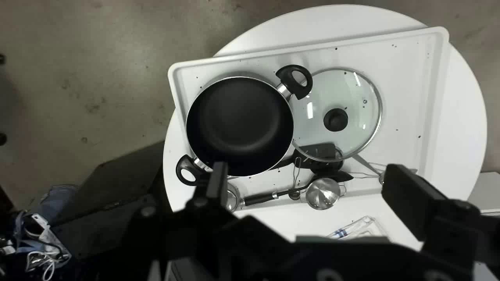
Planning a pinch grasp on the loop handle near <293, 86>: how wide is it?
7.6 centimetres
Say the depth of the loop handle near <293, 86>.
59.9 centimetres
